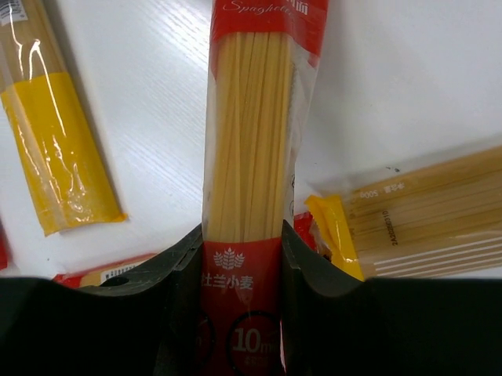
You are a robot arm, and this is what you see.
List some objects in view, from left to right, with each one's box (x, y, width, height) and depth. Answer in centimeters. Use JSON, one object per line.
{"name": "yellow spaghetti package", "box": [0, 0, 125, 236], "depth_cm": 29.2}
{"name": "yellow spaghetti package", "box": [307, 146, 195, 132], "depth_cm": 22.3}

